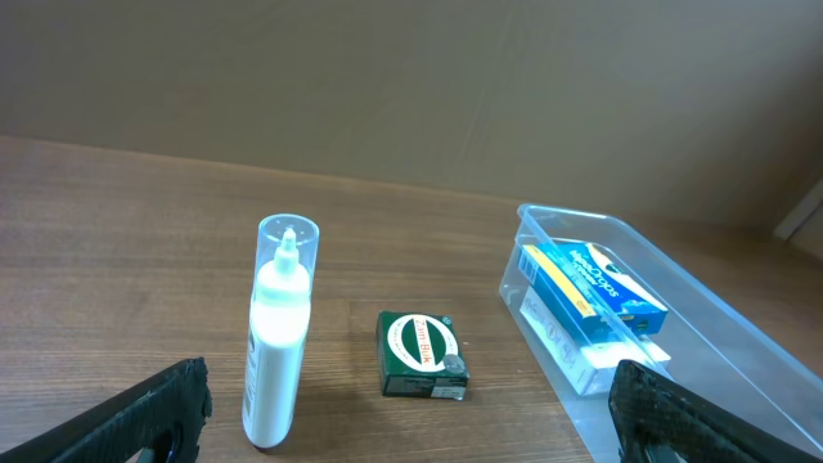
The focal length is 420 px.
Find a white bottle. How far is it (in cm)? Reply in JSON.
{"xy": [289, 233], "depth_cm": 20.3}
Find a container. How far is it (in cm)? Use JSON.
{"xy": [729, 364], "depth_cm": 32.0}
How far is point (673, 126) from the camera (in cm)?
68.4
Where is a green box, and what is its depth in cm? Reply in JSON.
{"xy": [425, 372], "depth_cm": 29.9}
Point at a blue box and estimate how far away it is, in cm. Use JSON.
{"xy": [641, 310], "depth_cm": 33.7}
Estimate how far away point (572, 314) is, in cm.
32.8
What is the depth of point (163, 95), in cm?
50.3
